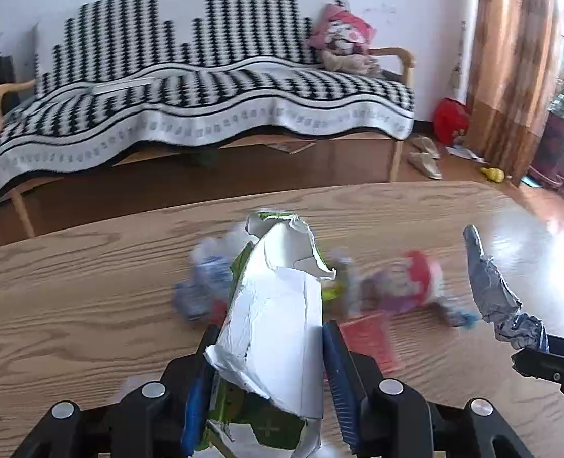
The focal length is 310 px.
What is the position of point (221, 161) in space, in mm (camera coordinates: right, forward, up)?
(-309, 1566, 355)

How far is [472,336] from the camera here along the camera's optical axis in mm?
272

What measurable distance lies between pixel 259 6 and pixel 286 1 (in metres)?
0.151

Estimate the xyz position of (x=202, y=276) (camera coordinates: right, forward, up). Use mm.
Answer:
(-65, 247, -39)

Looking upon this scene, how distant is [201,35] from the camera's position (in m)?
1.215

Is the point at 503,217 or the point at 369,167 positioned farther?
the point at 369,167

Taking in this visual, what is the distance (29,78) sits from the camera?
102.2cm

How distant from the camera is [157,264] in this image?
0.333m

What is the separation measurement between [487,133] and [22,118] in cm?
262.5

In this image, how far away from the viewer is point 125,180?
139.0cm

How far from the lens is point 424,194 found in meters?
0.501

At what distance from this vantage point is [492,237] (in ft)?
1.373

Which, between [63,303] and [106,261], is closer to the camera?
[63,303]

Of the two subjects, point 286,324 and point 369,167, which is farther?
point 369,167

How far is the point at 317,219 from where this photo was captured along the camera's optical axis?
1.366 ft

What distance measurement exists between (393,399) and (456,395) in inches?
9.03

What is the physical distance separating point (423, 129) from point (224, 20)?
171.3 cm

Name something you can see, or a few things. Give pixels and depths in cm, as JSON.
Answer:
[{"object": "torn green-and-white carton", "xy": [272, 330], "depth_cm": 10.0}]
